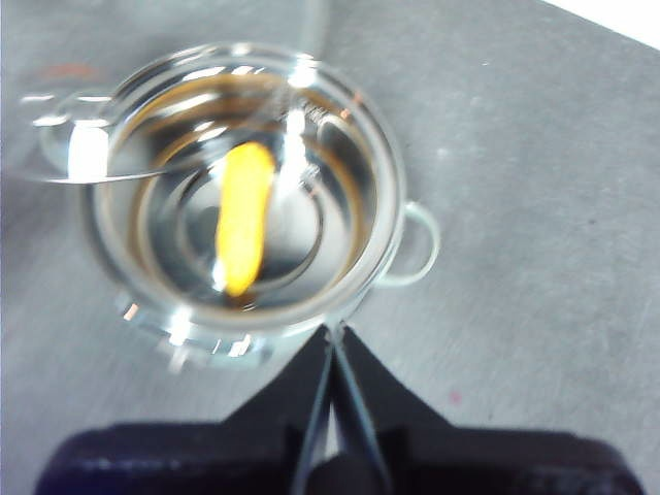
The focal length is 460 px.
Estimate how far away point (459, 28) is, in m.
0.582
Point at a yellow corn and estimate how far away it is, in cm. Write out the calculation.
Location: (249, 162)
Edges: (231, 295), (253, 142)
Apparent size = √((253 - 231)² + (295 - 142)²) = 155 px
Actual size ≈ 13.3 cm
Depth = focal length · actual size / apparent size = 460 · 13.3 / 155 = 39.5 cm
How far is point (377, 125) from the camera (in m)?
0.370
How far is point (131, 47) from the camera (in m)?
0.516
